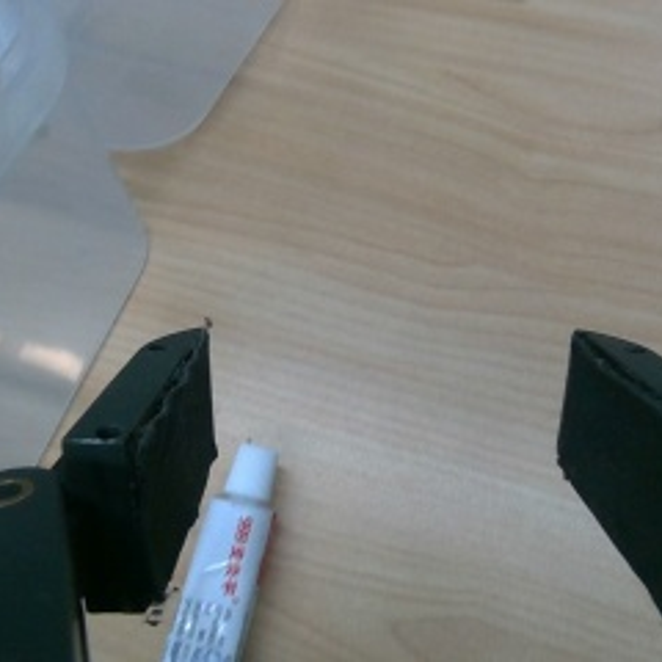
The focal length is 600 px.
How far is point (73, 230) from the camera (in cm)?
24.3
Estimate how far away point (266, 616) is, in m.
0.184
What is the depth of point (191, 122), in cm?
26.4
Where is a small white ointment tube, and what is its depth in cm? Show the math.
Position in the image: (216, 608)
Endpoints: (198, 549), (259, 565)
Size in pixels = sqrt((259 - 198)^2 + (565 - 549)^2) = 63 px
Real size ≈ 1.9 cm
Depth = focal length * real size / size in pixels = 600 * 1.9 / 63 = 18.1 cm
